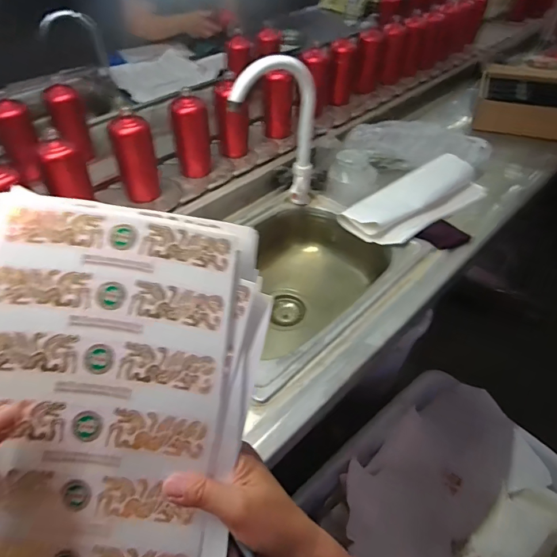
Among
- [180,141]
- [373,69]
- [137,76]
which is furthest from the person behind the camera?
[137,76]

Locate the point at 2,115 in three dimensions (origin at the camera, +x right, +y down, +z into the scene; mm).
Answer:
(-593, -350, 887)

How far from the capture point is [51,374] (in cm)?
30.6

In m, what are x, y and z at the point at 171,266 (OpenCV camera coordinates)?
(-0.088, -0.009, 0.342)

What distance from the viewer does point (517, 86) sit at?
1.308m

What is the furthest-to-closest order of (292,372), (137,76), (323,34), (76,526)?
1. (323,34)
2. (137,76)
3. (292,372)
4. (76,526)

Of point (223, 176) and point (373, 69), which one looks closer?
point (223, 176)

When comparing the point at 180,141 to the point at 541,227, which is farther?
the point at 541,227

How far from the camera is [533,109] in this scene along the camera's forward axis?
122.9 cm

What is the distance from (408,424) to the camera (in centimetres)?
112.2

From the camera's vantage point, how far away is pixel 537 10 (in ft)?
6.484

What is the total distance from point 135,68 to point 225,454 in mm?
1664

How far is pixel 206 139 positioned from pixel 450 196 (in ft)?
1.866

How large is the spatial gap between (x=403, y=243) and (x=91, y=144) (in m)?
0.802

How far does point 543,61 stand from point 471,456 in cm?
151.9

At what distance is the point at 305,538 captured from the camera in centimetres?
32.1

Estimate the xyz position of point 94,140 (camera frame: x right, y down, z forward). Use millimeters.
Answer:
(-488, -364, 1105)

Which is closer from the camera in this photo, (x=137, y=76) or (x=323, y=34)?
(x=137, y=76)

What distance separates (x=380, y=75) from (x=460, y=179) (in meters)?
0.664

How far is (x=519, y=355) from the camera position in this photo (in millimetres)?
1768

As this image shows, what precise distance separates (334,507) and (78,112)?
108.4cm

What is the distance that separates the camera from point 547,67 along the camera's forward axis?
1.629 meters

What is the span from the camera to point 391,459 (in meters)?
1.086
